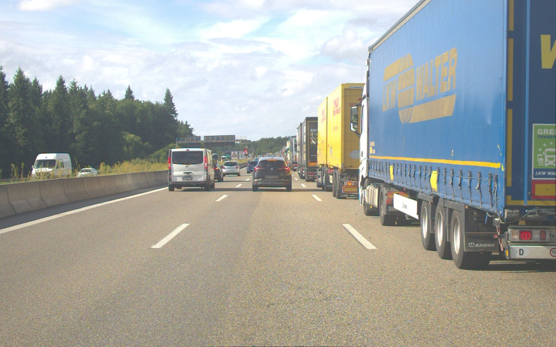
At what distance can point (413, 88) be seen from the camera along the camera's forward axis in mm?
17971

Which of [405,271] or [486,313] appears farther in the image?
[405,271]

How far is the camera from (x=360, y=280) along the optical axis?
12.1 metres

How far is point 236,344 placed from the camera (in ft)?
26.6

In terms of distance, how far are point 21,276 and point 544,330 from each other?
7001mm

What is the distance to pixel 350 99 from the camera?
33171 mm

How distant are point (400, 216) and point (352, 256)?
20.7 ft

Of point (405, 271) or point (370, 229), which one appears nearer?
point (405, 271)

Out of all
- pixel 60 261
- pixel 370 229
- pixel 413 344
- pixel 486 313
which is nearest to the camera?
pixel 413 344

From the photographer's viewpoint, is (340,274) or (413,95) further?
(413,95)

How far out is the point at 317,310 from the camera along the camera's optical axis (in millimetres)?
9888

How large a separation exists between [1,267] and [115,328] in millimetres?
5609

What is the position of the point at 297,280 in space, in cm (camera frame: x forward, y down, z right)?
(1230, 136, 27)

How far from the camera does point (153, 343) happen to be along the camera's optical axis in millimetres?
8198

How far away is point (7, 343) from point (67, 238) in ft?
35.2

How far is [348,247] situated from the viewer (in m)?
16.8

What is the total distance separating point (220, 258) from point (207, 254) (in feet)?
1.98

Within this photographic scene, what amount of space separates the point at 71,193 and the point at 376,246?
17868mm

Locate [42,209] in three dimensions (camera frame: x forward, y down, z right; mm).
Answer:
(28247, 1115, -6659)

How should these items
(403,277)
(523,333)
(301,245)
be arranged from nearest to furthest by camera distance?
(523,333), (403,277), (301,245)

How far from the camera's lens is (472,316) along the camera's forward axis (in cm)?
954

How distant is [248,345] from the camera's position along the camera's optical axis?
26.2 feet

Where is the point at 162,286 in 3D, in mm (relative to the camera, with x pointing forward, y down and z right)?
(11654, 1368, -1331)
